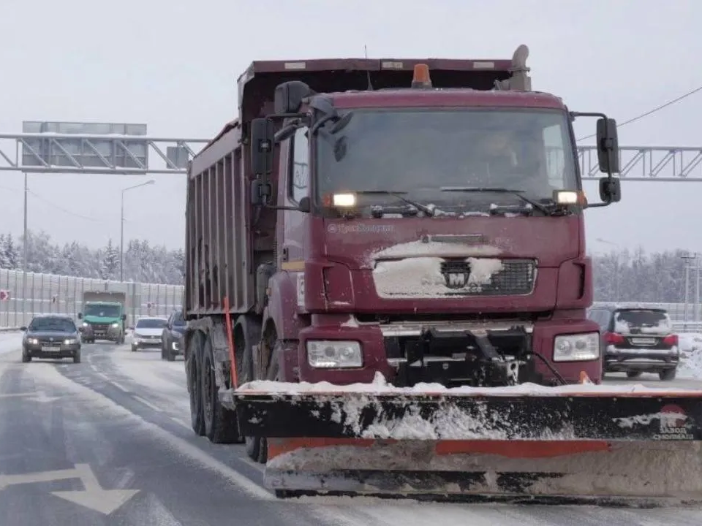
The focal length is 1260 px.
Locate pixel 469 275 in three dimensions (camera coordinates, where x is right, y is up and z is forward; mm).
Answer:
(838, -91, 8960)

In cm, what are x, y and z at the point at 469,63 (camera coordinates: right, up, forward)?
(109, 183, 1157)

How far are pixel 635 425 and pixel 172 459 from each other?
5522mm

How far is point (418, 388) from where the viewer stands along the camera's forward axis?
8141mm

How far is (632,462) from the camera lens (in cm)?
833

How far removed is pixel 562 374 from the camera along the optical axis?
29.4 feet

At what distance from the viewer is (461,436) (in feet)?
25.8

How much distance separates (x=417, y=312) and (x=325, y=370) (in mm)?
772

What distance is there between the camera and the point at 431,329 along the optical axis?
880 centimetres

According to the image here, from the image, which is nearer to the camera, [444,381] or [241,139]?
[444,381]

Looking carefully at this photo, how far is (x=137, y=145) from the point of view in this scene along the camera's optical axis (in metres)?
51.3

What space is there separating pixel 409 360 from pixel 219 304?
4.78m

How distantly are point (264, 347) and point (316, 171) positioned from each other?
6.12 ft

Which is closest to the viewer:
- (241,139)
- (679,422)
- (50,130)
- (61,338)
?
(679,422)

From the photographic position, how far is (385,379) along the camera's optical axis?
8.69 metres

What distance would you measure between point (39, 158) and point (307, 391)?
44.0 m

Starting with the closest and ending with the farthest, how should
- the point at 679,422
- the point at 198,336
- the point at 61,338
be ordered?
the point at 679,422, the point at 198,336, the point at 61,338

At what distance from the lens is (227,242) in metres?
12.9

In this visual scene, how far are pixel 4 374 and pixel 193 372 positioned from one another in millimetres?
16912

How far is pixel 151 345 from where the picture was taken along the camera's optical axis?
50.7 m

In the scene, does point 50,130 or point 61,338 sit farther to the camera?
point 50,130

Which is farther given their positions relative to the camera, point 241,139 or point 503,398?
point 241,139

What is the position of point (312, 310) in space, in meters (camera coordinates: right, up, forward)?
(-0.27, -0.33, 8.93)
